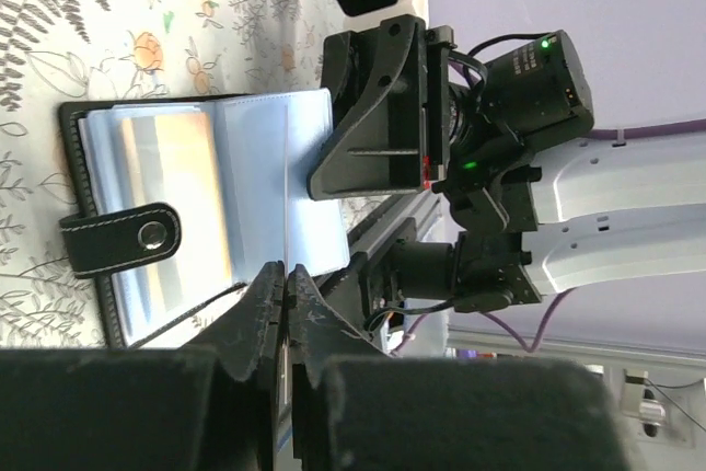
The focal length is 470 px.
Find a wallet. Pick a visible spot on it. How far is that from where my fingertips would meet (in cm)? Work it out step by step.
Where the fingertips would meet: pixel (284, 272), depth ≈ 14.9 cm
Wallet: pixel (191, 167), depth ≈ 22.3 cm
Ahead = object depth − fingertip depth = 22.3 − 14.9 = 7.4 cm
Right of the fingertips ≈ -4.5 cm
Down from the fingertips ≈ -4.1 cm
Total distance = √(ahead² + right² + down²) = √(7.4² + (-4.5)² + (-4.1)²) = 9.6 cm
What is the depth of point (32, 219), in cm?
16.4
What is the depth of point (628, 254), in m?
0.378
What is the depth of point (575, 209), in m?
0.355
